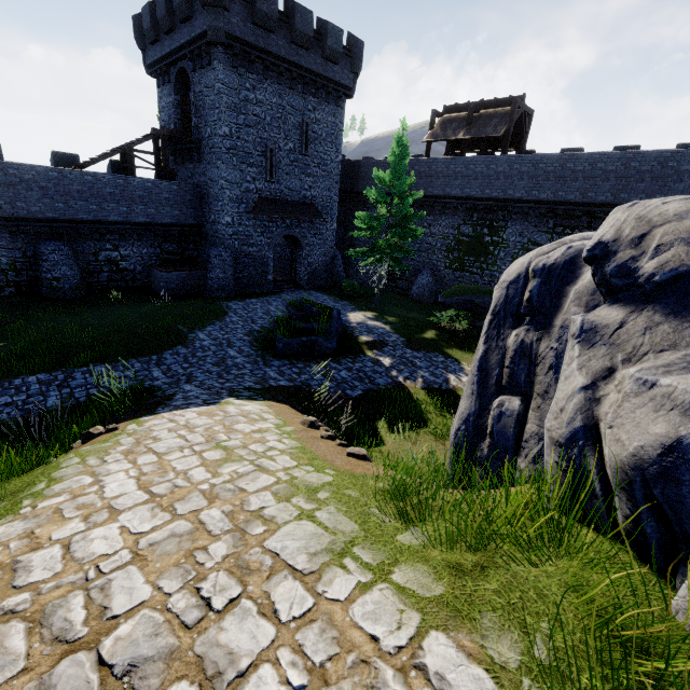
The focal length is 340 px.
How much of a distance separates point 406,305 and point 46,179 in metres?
22.1

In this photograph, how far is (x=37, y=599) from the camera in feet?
6.51

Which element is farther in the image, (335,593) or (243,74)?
(243,74)

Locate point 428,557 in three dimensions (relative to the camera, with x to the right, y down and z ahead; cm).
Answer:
(54, 137, 222)

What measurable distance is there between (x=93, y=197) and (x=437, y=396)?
2138cm

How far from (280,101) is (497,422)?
81.3ft

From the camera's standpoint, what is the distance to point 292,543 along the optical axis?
2453 mm

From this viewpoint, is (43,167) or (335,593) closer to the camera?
(335,593)

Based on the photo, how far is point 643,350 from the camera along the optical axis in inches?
108

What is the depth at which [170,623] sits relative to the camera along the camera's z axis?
183 centimetres

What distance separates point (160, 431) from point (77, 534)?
2722 mm

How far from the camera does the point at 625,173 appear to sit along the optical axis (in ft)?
59.6

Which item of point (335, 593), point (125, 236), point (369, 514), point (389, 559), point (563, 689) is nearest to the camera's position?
point (563, 689)

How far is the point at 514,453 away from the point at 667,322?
226 centimetres

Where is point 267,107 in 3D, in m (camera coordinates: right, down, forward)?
(-4.81, -14.84, 21.53)

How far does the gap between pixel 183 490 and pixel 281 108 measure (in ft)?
82.9

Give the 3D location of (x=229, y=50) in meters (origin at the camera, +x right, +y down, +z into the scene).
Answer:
(-6.40, -16.29, 19.06)

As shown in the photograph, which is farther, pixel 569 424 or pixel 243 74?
pixel 243 74

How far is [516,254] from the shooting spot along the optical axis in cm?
2317

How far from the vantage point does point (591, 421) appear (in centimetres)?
275

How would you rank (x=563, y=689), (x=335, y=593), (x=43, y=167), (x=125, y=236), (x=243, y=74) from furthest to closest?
(x=125, y=236), (x=243, y=74), (x=43, y=167), (x=335, y=593), (x=563, y=689)

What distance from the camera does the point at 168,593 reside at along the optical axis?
2.03m

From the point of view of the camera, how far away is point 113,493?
323 centimetres
